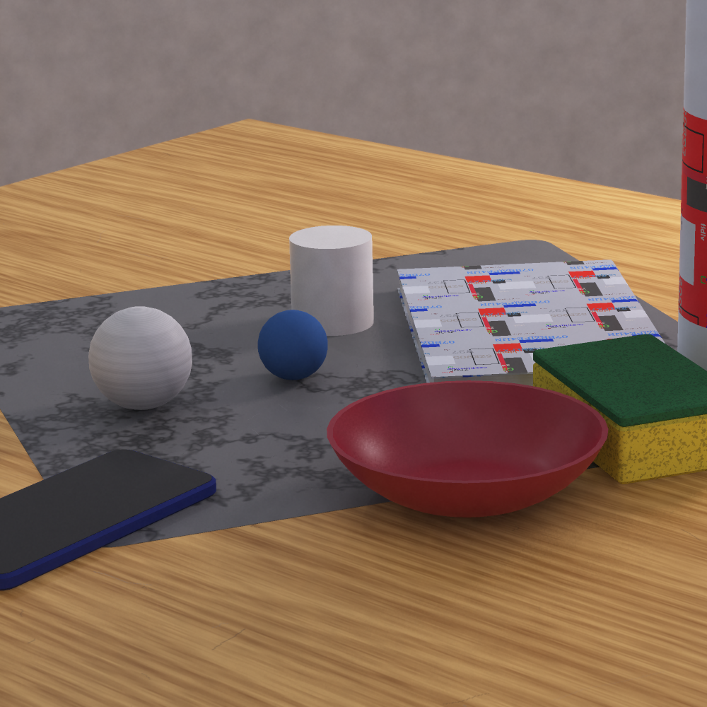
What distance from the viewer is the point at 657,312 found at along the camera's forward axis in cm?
137.2

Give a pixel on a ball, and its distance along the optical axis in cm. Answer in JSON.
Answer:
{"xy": [293, 344], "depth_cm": 125.1}

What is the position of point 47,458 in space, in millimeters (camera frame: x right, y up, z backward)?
(-160, -55, -1170)

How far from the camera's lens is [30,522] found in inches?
42.18

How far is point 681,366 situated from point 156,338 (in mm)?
280

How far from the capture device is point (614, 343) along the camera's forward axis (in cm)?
120.7

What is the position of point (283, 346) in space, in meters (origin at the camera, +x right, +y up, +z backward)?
(-0.039, 0.004, -1.251)

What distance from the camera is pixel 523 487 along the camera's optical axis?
1.047 metres

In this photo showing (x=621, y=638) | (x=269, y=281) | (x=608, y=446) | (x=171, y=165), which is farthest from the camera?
(x=171, y=165)

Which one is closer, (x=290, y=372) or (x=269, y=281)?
(x=290, y=372)

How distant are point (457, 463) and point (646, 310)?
0.283m

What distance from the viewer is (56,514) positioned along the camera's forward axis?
1.079 meters

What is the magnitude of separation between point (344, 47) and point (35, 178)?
8.476ft

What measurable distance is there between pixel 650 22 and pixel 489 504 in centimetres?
341.3

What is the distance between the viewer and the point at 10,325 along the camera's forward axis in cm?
137.9

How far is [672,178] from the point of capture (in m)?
4.465

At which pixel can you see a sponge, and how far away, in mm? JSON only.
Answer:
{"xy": [635, 403], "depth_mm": 1121}

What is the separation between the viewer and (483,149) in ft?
14.331

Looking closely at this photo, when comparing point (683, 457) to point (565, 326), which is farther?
point (565, 326)
